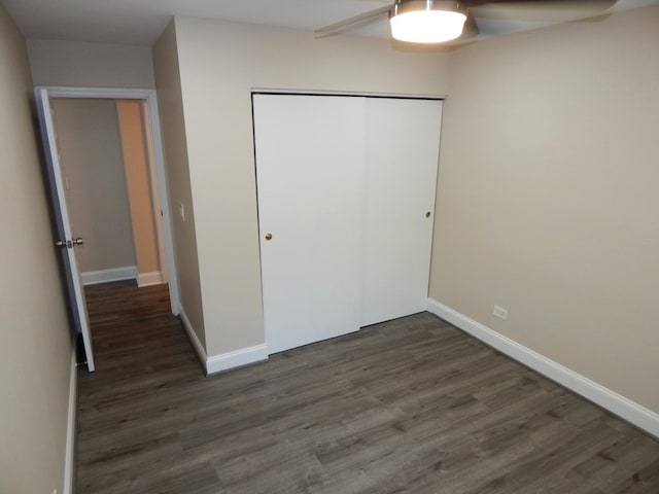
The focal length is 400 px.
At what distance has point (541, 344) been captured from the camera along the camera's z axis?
2867 millimetres

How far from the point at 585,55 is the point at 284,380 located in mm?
2784

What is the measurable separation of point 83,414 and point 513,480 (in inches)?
97.3

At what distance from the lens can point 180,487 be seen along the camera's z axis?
1.97 m

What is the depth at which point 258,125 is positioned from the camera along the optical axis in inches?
104

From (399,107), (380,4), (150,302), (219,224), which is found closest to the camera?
(380,4)

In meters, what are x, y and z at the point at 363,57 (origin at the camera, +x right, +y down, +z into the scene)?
(0.24, -1.35, 2.85)

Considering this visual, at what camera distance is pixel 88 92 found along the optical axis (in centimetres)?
289

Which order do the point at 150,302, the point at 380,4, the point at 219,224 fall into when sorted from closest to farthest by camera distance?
1. the point at 380,4
2. the point at 219,224
3. the point at 150,302

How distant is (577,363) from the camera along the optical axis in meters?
2.66

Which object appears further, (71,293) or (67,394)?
(71,293)

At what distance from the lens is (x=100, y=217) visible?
455 cm

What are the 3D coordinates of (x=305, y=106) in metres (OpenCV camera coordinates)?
(-0.17, -0.97, 2.77)

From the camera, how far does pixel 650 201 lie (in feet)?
7.13

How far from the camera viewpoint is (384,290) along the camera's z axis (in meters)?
3.58

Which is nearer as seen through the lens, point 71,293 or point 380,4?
point 380,4

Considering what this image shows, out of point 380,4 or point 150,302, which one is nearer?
point 380,4

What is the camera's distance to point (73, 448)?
7.00 feet

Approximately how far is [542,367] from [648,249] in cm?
110

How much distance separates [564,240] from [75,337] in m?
3.73

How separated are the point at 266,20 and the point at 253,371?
231 cm

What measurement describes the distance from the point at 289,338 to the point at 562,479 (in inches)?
76.2

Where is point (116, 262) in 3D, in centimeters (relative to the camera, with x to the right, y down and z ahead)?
(-250, 19, 473)
